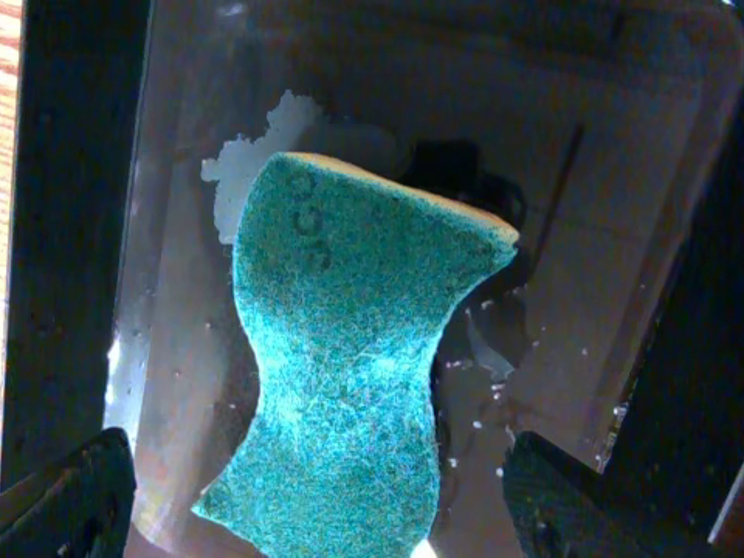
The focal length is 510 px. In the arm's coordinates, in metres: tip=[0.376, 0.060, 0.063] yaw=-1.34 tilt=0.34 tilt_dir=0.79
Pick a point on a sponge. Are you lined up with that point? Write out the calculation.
Sponge: pixel (347, 357)
Spot straight below the gripper: (343, 381)
Error right in the picture ≈ 0.001 m
Error up in the picture ≈ 0.007 m
Picture right, in the arm's axes = (cos(yaw), sin(yaw)) = (cos(-1.34), sin(-1.34)) = (0.229, -0.973)
Picture up, in the arm's axes = (-sin(yaw), cos(yaw)) = (0.973, 0.229)
Move = error right × picture right + error up × picture up = 0.001 × (0.229, -0.973) + 0.007 × (0.973, 0.229) = (0.007, 0.001) m
New position = tip + move = (0.376, 0.060) + (0.007, 0.001) = (0.383, 0.061) m
Length of the move = √(0.007² + 0.001²) = 0.007 m
Lined up (within 0.02 m)? 0.007 < 0.02, so yes
